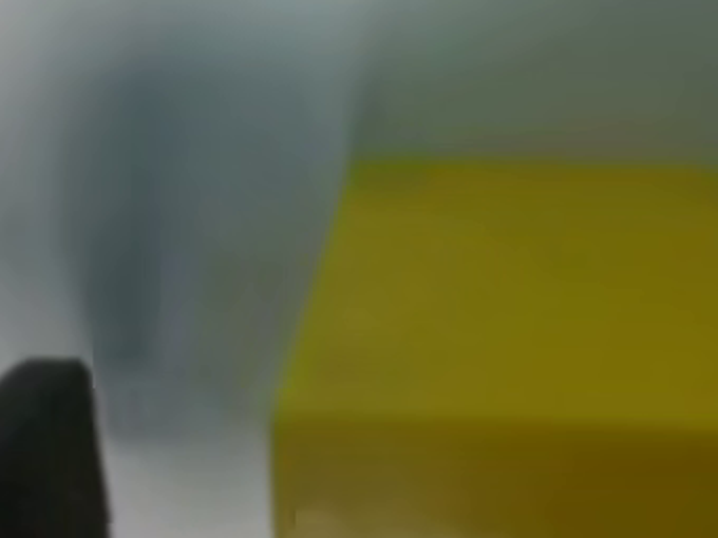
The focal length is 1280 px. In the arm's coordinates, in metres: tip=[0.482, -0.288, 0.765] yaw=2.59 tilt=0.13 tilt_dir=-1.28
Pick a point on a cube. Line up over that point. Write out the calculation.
Cube: at (569, 378)
Spot straight below the gripper: (462, 405)
Error right in the image ≈ 0.009 m
Error up in the image ≈ 0.015 m
Image right, in the arm's axes = (cos(yaw), sin(yaw)) = (cos(2.59), sin(2.59)) = (-0.852, 0.524)
Image up, in the arm's axes = (-sin(yaw), cos(yaw)) = (-0.524, -0.852)
Move = error right × image right + error up × image up = 0.009 × (-0.852, 0.524) + 0.015 × (-0.524, -0.852) = (-0.016, -0.008) m
New position = tip + move = (0.482, -0.288) + (-0.016, -0.008) = (0.466, -0.296) m
Length of the move = √((-0.016)² + (-0.008)²) = 0.018 m
Lined up before the move (within 0.02 m)? 0.018 < 0.02, so yes
